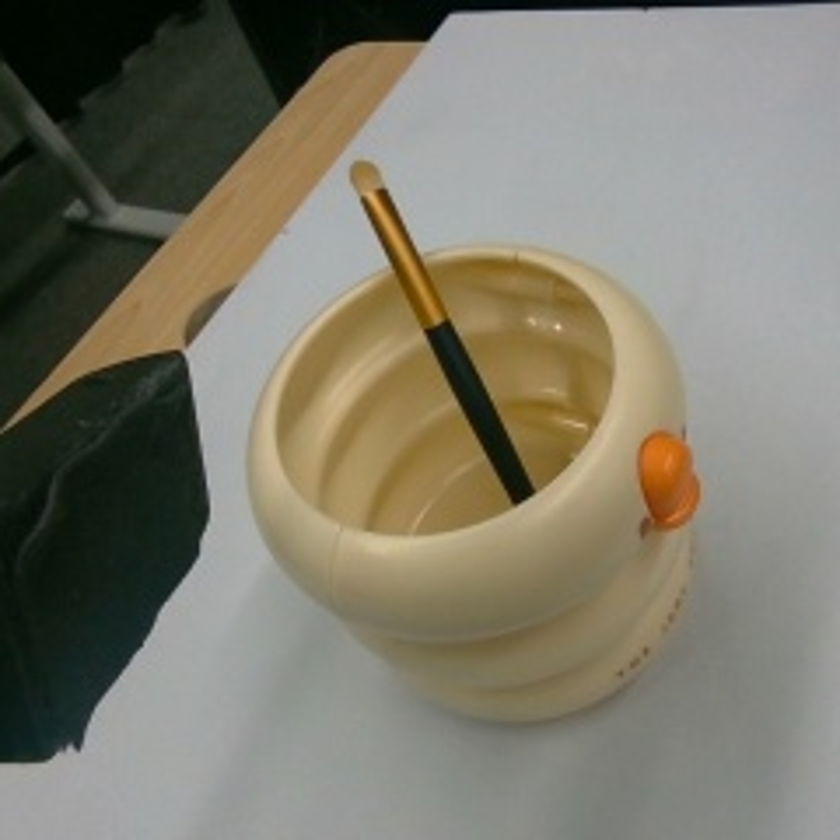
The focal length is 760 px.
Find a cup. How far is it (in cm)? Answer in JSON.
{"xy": [481, 540], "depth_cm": 14.5}
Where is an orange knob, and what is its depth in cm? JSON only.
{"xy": [666, 481], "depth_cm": 15.0}
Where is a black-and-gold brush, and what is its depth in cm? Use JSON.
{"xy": [446, 330], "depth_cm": 19.0}
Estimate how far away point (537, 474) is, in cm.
25.7
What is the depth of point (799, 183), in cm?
31.7
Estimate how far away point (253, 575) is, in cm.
27.1
